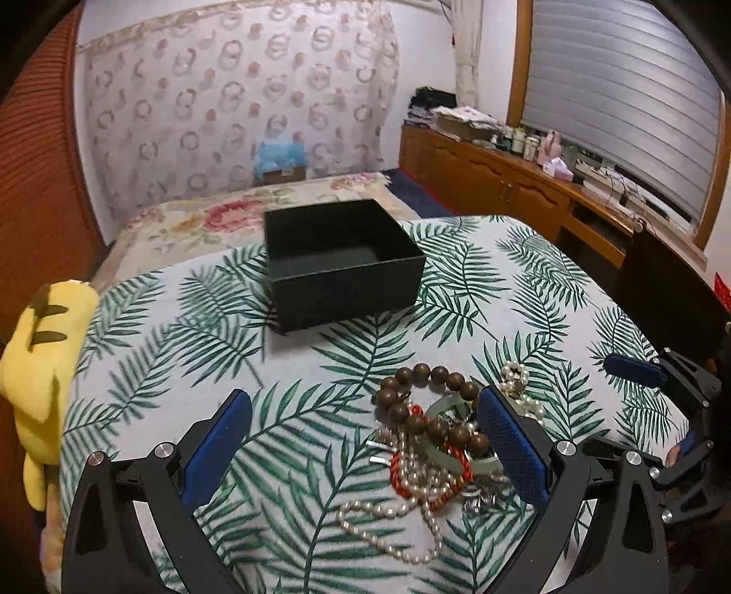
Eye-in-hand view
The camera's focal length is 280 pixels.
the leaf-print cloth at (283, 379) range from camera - 20.0 centimeters
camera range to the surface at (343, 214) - 30.2 centimeters
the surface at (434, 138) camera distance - 166.0 centimeters
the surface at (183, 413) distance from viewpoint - 16.8 centimeters
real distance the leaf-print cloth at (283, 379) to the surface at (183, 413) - 8.5 centimeters
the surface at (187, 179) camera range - 153.3 centimeters
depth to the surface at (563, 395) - 19.5 centimeters
